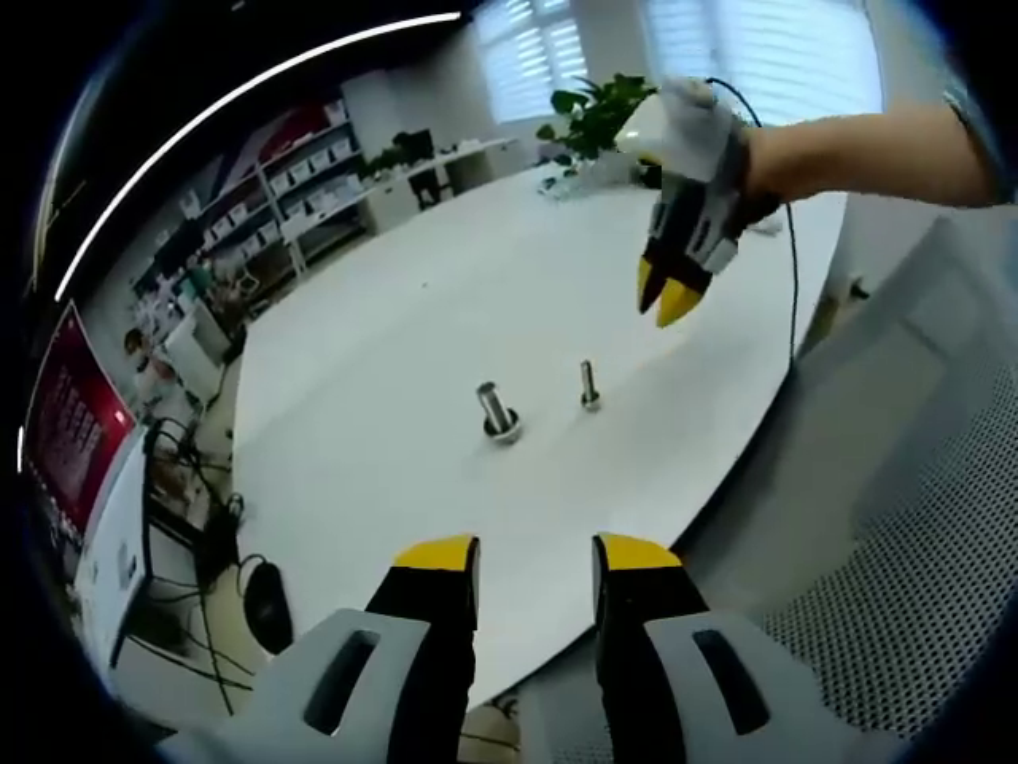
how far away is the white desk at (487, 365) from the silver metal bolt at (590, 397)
14.7 centimetres
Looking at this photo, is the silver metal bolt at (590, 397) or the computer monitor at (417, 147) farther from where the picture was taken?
The computer monitor
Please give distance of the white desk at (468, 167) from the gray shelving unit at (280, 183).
293.2 centimetres
